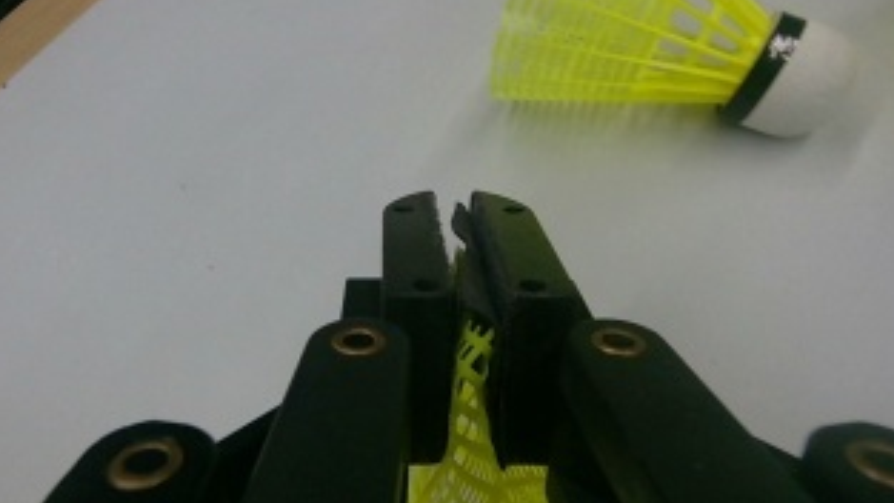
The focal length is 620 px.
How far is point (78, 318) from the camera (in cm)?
18.9
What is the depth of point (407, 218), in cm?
10.7
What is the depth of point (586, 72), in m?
0.151
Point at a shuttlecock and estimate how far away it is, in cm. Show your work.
Position in the image: (632, 27)
Endpoints: (509, 3), (849, 48)
Span in pixels = √((849 - 509)² + (48 - 3)²) = 343 px
True span ≈ 7.7 cm
Distance from the camera = focal length × true span / span in pixels = 620 × 7.7 / 343 = 13.9 cm
